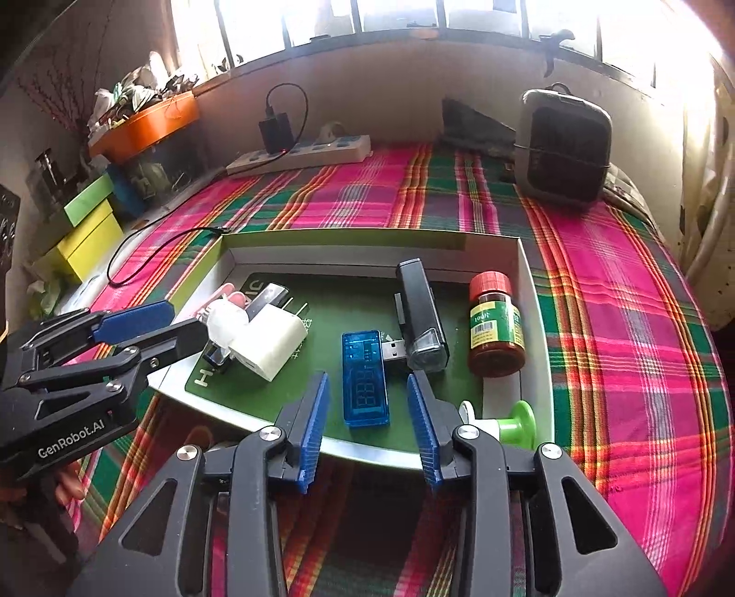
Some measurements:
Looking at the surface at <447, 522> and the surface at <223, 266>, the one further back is the surface at <223, 266>.
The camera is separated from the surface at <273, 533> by 4.6 centimetres.
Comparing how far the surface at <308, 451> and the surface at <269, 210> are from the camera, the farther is the surface at <269, 210>.
